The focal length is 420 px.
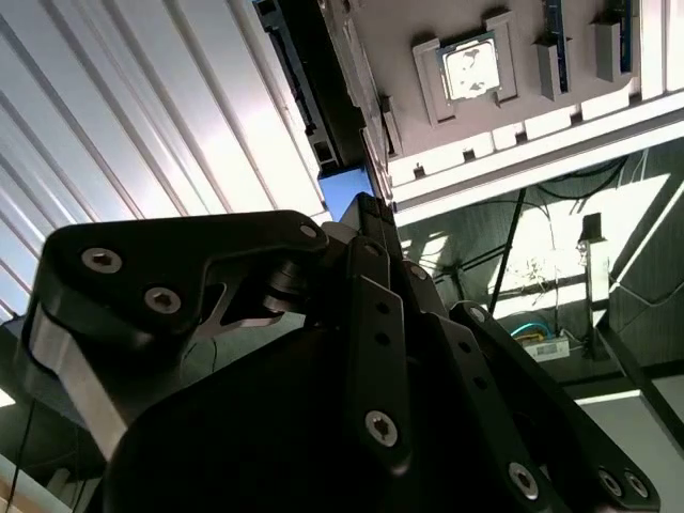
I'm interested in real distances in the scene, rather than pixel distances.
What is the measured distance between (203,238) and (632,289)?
5.480ft

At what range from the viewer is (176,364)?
75mm

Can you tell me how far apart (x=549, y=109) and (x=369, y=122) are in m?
0.186

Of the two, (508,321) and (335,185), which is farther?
(508,321)

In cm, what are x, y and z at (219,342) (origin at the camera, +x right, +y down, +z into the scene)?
(-45.2, 33.0, 157.8)

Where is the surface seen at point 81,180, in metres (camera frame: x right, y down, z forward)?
(-0.219, -0.063, 0.355)

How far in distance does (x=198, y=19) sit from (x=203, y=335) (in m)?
0.270

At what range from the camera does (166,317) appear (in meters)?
0.070

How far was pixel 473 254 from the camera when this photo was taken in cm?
136.1

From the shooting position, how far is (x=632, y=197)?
4.061 ft

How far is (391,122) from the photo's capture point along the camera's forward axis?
0.279m

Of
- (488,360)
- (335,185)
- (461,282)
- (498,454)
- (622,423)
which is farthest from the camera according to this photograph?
(622,423)

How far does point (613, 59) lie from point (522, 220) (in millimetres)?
1101

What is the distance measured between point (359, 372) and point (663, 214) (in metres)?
1.542

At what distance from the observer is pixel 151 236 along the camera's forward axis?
0.277ft

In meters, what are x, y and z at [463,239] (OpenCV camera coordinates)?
(0.387, -0.046, 1.334)

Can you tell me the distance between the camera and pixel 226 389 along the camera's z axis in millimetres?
68

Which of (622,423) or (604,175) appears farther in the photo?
(622,423)

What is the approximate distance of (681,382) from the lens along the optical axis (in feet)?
5.333

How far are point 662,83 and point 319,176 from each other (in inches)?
10.94

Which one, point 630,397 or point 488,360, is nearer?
point 488,360

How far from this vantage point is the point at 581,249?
132.3cm

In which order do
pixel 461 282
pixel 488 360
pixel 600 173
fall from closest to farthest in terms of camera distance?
1. pixel 488 360
2. pixel 600 173
3. pixel 461 282
